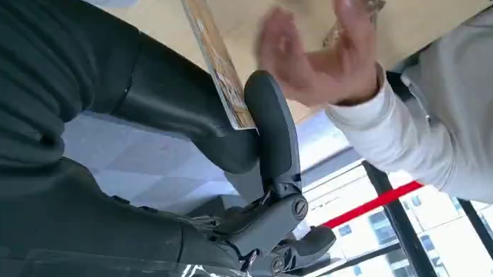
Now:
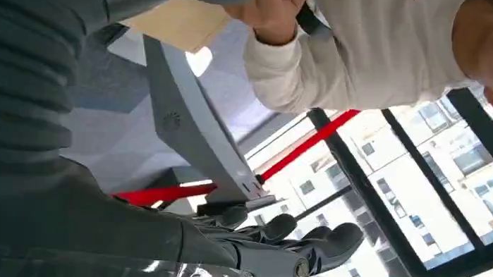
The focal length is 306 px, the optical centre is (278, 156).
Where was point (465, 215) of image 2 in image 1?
out of view
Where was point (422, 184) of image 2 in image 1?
[473, 248]
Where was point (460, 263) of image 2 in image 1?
out of view
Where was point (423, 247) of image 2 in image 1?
out of view
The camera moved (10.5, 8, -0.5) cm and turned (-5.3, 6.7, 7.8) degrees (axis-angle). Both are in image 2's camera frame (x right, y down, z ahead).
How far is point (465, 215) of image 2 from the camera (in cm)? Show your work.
In image 1: out of view, so can't triangulate
Depth: about 289.4 cm
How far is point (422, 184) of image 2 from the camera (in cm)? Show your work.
In image 1: (473, 248)
Lens distortion: small
With the camera's turn undone = (473, 248) rotated by (5.3, -6.7, -7.8) degrees = (431, 191)
Disparity in x = 431 - 422 = 9 px, too small to triangulate
Depth: about 314.4 cm
